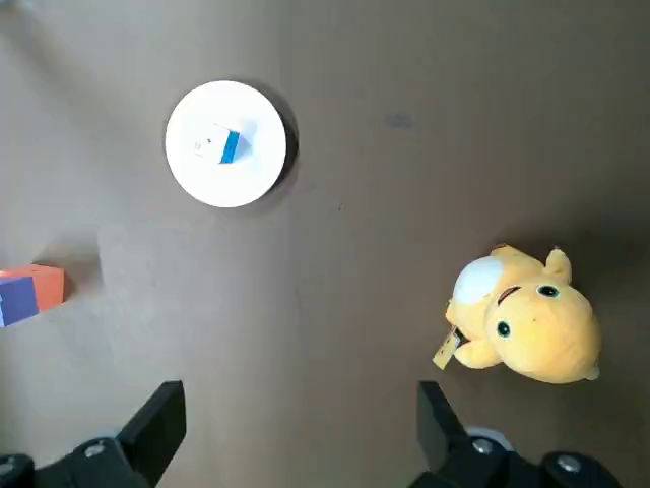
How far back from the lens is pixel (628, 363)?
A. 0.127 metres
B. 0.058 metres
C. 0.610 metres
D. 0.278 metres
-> C
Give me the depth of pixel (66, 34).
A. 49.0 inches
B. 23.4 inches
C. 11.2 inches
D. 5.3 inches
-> B
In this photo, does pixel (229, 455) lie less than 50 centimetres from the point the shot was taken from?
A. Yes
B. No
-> B
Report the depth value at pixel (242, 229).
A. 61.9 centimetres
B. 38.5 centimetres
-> A
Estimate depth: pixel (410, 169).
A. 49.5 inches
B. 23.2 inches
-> B
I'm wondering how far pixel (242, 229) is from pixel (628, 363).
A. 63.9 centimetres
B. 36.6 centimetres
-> A
